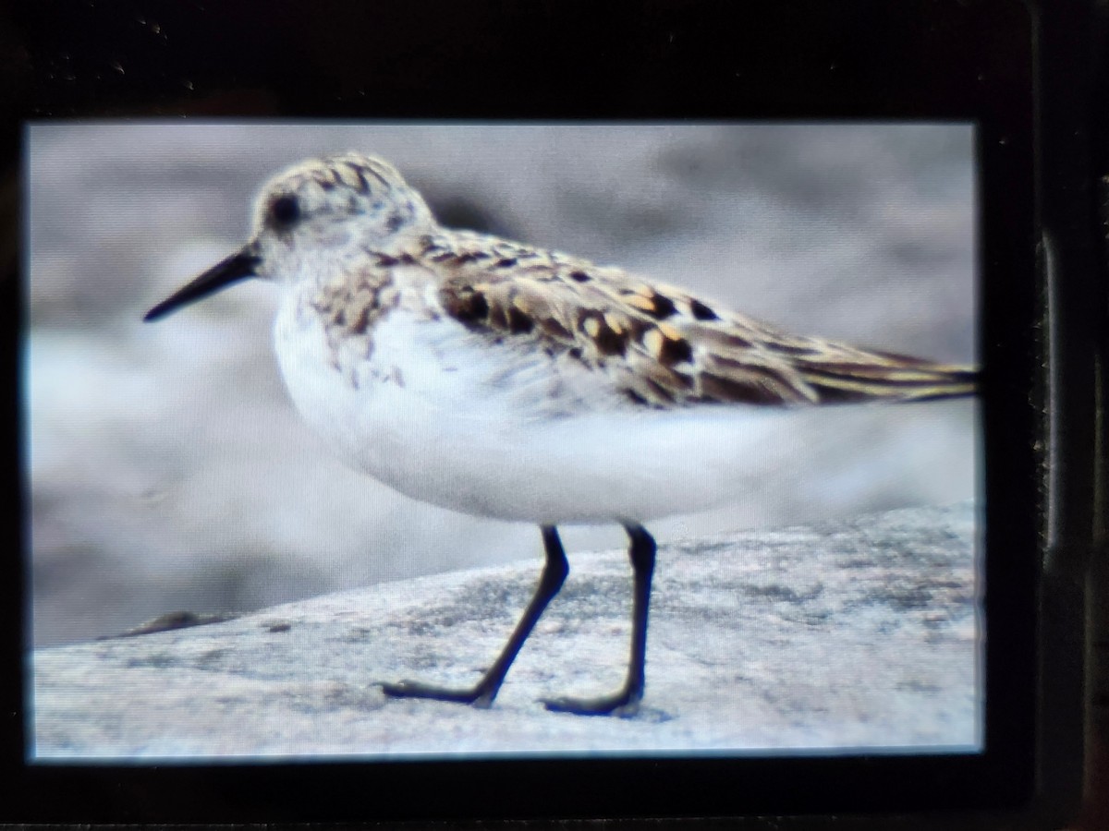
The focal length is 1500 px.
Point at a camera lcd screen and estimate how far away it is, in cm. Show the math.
Position in the image: (503, 441)
Endpoints: (30, 448), (981, 441)
Span in the image = sqrt((981 - 30)**2 + (448 - 441)**2) = 951 px
Physical span ~ 6.4 cm
Depth = focal length * physical span / span in the image = 1500 * 6.4 / 951 = 10.1 cm
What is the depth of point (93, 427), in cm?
10.0
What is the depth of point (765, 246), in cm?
10.2
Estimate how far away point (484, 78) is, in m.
0.099
